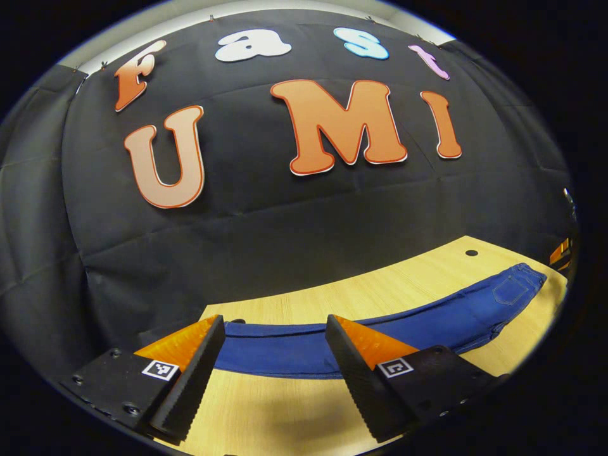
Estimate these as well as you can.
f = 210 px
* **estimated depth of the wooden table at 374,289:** 23.3 inches
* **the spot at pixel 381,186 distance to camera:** 22.3 inches
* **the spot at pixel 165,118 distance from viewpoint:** 16.0 inches
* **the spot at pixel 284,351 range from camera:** 14.8 inches
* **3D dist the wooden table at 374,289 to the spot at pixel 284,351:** 14.0 inches
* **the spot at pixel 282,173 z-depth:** 20.3 inches
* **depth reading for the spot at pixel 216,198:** 20.4 inches
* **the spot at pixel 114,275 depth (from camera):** 18.2 inches
